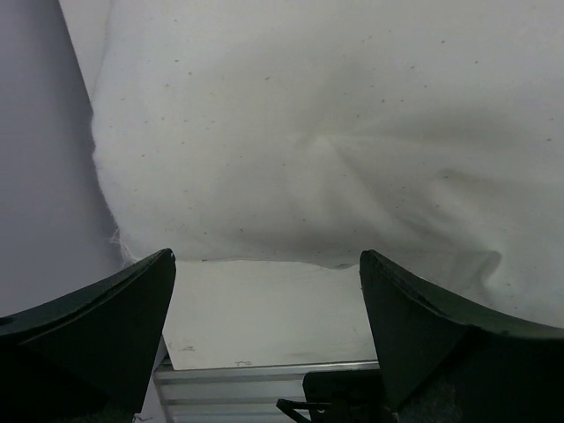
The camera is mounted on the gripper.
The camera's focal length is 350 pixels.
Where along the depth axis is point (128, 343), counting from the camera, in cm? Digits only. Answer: 10.4
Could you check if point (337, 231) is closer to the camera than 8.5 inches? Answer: Nope.
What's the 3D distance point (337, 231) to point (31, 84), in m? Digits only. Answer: 0.332
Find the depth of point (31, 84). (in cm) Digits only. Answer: 33.7
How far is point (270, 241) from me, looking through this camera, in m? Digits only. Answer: 0.351
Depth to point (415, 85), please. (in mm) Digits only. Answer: 286
